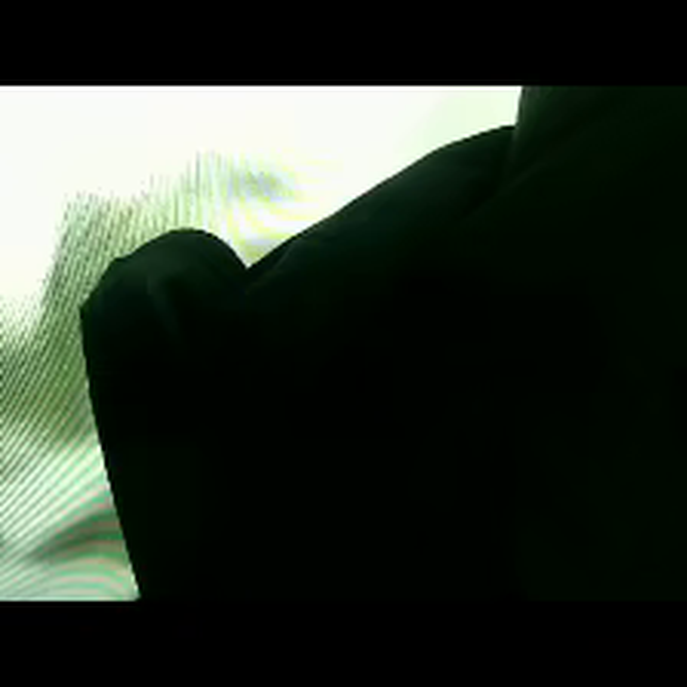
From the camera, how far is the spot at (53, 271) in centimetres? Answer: Somewhere near 17.2cm.
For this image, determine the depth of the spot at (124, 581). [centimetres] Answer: Its depth is about 23.1cm.
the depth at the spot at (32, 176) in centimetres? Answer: The depth is 16.0cm.
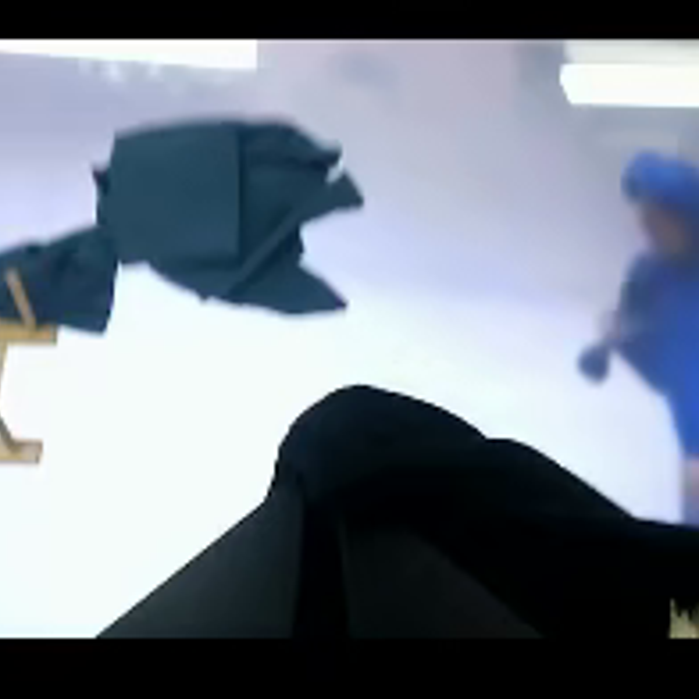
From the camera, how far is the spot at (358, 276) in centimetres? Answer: Somewhere near 69.8cm.
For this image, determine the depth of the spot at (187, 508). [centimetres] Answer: Its depth is about 59.5cm.
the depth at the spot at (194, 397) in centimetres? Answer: The depth is 63.2cm.
